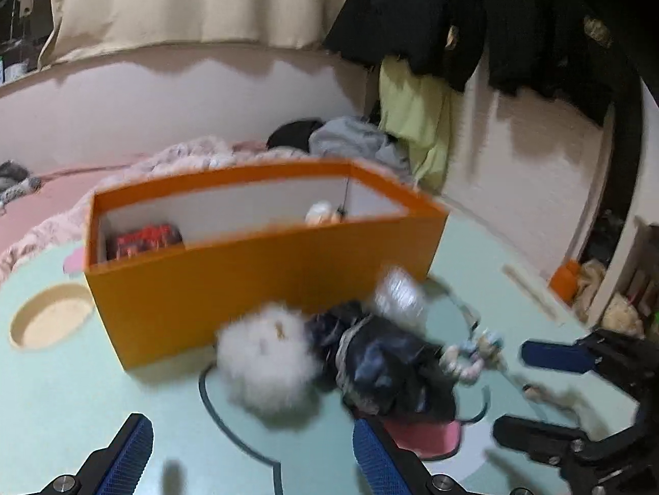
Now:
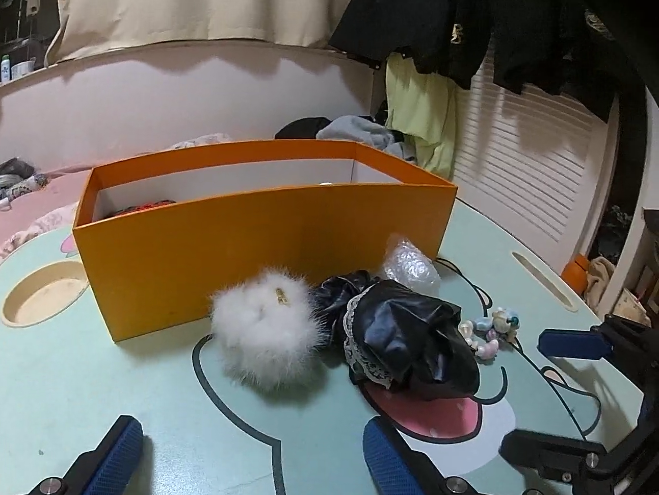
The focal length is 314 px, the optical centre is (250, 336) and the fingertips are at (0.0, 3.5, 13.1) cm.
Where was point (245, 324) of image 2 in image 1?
[248, 358]
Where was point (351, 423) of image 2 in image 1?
[343, 445]
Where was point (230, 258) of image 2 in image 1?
[233, 294]
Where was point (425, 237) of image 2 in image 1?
[416, 258]
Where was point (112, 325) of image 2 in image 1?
[121, 353]
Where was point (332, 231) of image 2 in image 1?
[327, 266]
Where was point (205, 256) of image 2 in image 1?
[210, 294]
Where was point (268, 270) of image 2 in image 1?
[267, 304]
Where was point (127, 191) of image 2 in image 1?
[127, 215]
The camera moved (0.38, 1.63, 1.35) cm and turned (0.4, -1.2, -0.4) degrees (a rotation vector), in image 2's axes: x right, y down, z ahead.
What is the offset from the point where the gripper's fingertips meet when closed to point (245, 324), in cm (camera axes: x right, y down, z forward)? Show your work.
In image 1: (248, 358)
Lens distortion: small
With the camera's turn undone = (248, 358) rotated by (-0.4, 1.2, 0.4) degrees = (254, 360)
Parallax in y = 360 - 324 = 36 px
Pixels from centre = 360 - 336 = 24 px
Depth = (focal length · move down - pixels from centre · move ahead) / parallax = (314 · 1.63 - 24 · 1.35) / 36 = (511.82 - 32.4) / 36 = 479.42 / 36 = 13.3 cm
Right of the camera = (x - centre x) · depth / focal length = (245 - 250) · 13.3 / 314 = -0.2 cm
Down from the camera = (y - centre y) · depth / focal length = (324 - 336) · 13.3 / 314 = -0.5 cm
From the fingertips = (right, down, depth) - fingertips = (-0.2, -0.5, 13.3) - (0.0, 3.5, 13.1) = (-0.2, -4.0, 0.2) cm
If I closed now, would that point be between the fingertips? no
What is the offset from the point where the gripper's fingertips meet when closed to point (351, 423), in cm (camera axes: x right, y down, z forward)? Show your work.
In image 1: (343, 445)
Lens distortion: too large to triangulate
Depth ≈ 12.2 cm
Right of the camera ≈ 4.2 cm
Down from the camera ≈ 3.6 cm
From the fingertips = (right, down, depth) - fingertips = (4.2, 3.6, 12.2) - (0.0, 3.5, 13.1) = (4.2, 0.1, -0.9) cm
If I closed now, would that point be between the fingertips? maybe
